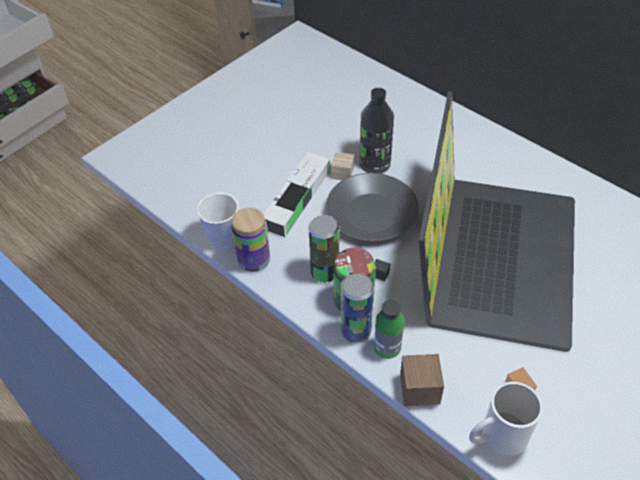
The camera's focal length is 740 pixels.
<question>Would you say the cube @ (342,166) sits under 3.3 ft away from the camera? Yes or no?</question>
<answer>No</answer>
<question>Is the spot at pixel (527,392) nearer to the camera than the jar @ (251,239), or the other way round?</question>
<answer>The spot at pixel (527,392)</answer>
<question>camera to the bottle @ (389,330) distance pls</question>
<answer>3.9 ft</answer>
